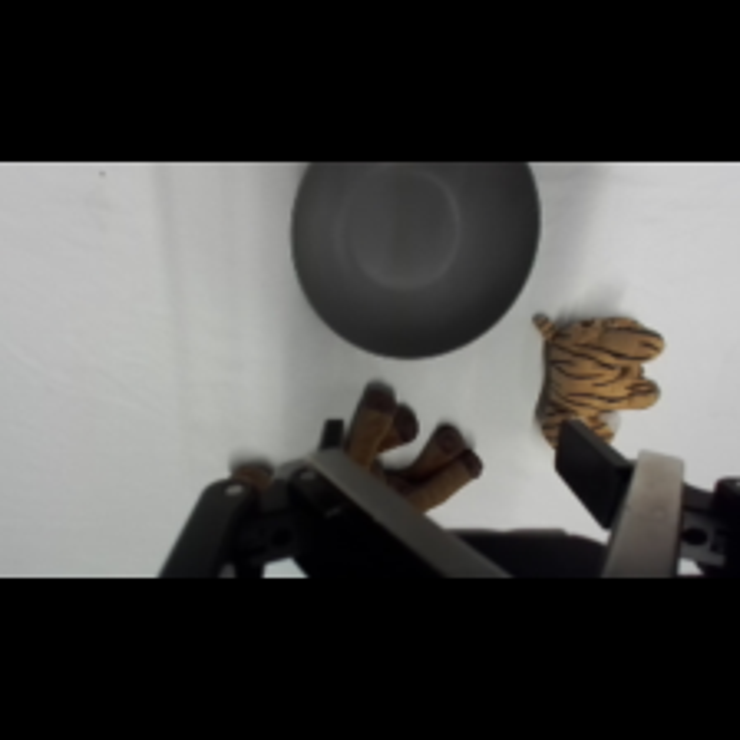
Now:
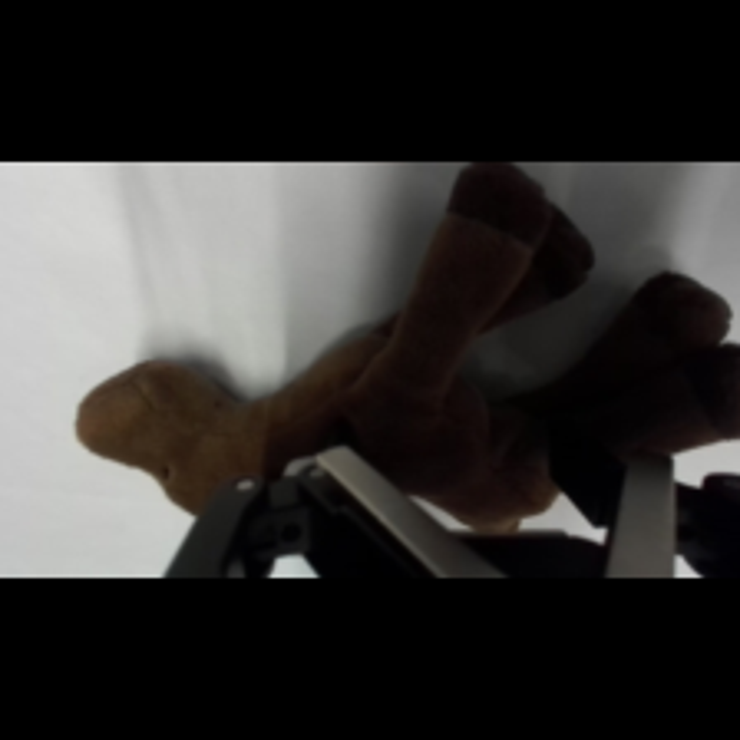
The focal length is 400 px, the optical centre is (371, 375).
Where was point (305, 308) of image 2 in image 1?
[307, 441]
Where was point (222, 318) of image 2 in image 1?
[271, 446]
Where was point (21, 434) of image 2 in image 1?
[167, 496]
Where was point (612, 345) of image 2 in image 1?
[422, 458]
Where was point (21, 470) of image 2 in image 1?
[164, 513]
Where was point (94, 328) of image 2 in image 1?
[212, 451]
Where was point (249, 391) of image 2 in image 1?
[281, 473]
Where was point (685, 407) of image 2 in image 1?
[440, 483]
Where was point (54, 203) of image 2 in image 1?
[203, 406]
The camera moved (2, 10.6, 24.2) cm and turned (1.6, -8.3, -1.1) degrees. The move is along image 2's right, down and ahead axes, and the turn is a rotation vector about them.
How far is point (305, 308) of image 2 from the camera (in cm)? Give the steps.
Match in image 1: (307, 441)
Lens distortion: small
Corrected for the turn = (307, 441) rotated by (-1.6, 8.3, 1.1) degrees = (364, 451)
Disparity in y = 451 - 308 = 143 px
Pixels from centre = 451 - 375 = 76 px
Depth = (focal length * move down - pixels from centre * move ahead) / disparity = (400 * 10.6 - 76 * 24.2) / 143 = (4240 - 1839.2) / 143 = 2400.8 / 143 = 16.8 cm
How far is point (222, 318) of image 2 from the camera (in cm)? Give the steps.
Match in image 1: (271, 446)
Lens distortion: small
Corrected for the turn = (271, 446) rotated by (-1.6, 8.3, 1.1) degrees = (329, 454)
Disparity in y = 454 - 318 = 136 px
Pixels from centre = 454 - 375 = 79 px
Depth = (focal length * move down - pixels from centre * move ahead) / disparity = (400 * 10.6 - 79 * 24.2) / 136 = (4240 - 1911.8) / 136 = 2328.2 / 136 = 17.1 cm
